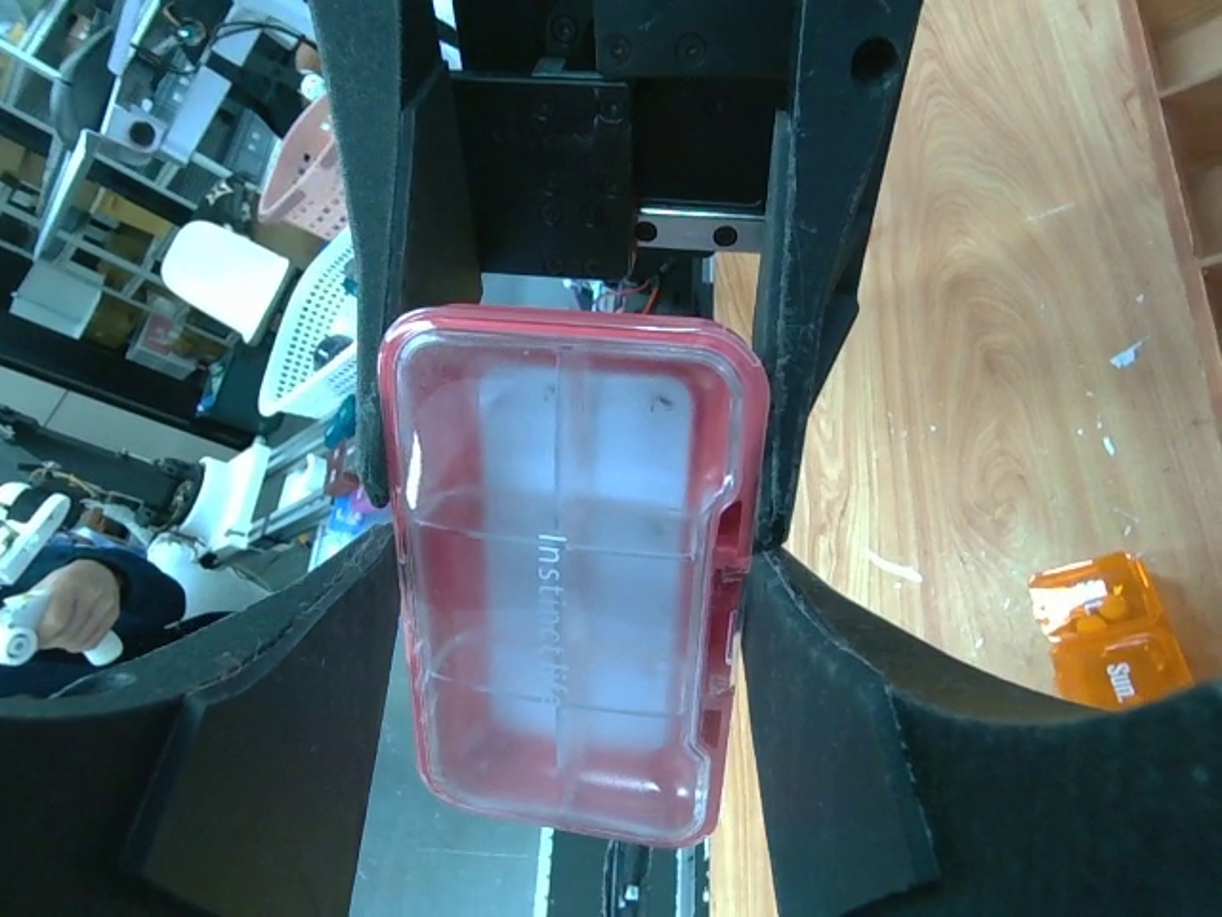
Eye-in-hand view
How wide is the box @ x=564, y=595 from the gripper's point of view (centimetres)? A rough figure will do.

6cm

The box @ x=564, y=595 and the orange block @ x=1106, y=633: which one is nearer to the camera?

the box

